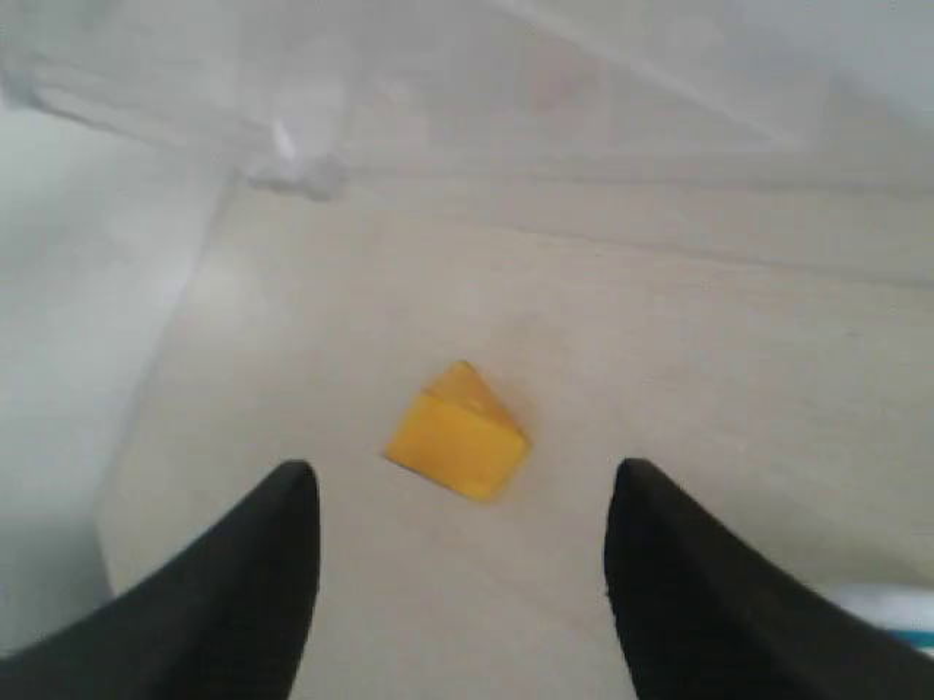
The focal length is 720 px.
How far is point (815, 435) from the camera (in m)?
0.199
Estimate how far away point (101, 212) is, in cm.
84.0
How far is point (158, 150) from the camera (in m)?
0.867
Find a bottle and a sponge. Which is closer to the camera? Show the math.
Bottle: pixel (893, 605), depth ≈ 16.9 cm
Sponge: pixel (457, 435), depth ≈ 28.0 cm
Comparison: 16.9 < 28.0
Closer: bottle
